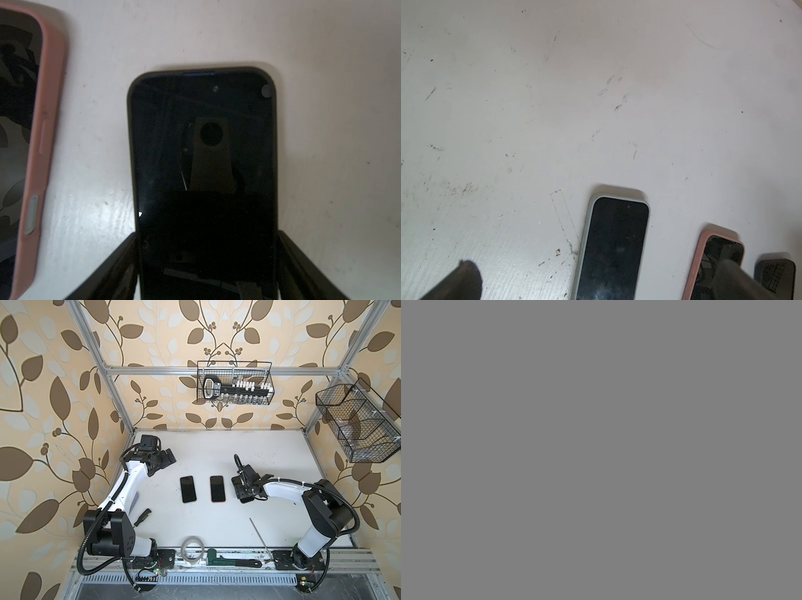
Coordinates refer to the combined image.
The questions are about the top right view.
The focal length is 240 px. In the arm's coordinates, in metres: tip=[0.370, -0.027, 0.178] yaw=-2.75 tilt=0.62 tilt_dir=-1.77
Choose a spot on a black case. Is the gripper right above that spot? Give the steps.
Black case: at (776, 277)
Spot straight below the gripper: (536, 197)
Gap right in the image ≈ 0.355 m
Gap up in the image ≈ -0.137 m
Image right, in the arm's axes = (cos(yaw), sin(yaw)) = (cos(-2.75), sin(-2.75)) = (-0.924, -0.382)
Image up, in the arm's axes = (-sin(yaw), cos(yaw)) = (0.382, -0.924)
Move = gap right × image right + gap up × image up = 0.355 × (-0.924, -0.382) + (-0.137) × (0.382, -0.924) = (-0.380, -0.009) m
Goal = tip + move = (0.370, -0.027) + (-0.380, -0.009) = (-0.010, -0.036) m
Distance to move = √((-0.380)² + (-0.009)²) = 0.380 m
Lined up (within 0.02 m)? 0.380 ≥ 0.02, so no
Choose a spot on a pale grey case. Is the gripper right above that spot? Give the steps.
Pale grey case: at (609, 266)
Spot straight below the gripper: (536, 197)
Gap right in the image ≈ 0.078 m
Gap up in the image ≈ -0.076 m
Image right, in the arm's axes = (cos(yaw), sin(yaw)) = (cos(-2.75), sin(-2.75)) = (-0.924, -0.382)
Image up, in the arm's axes = (-sin(yaw), cos(yaw)) = (0.382, -0.924)
Move = gap right × image right + gap up × image up = 0.078 × (-0.924, -0.382) + (-0.076) × (0.382, -0.924) = (-0.101, 0.040) m
Goal = tip + move = (0.370, -0.027) + (-0.101, 0.040) = (0.269, 0.013) m
Distance to move = √((-0.101)² + 0.040²) = 0.109 m
Lined up (within 0.02 m)? 0.109 ≥ 0.02, so no
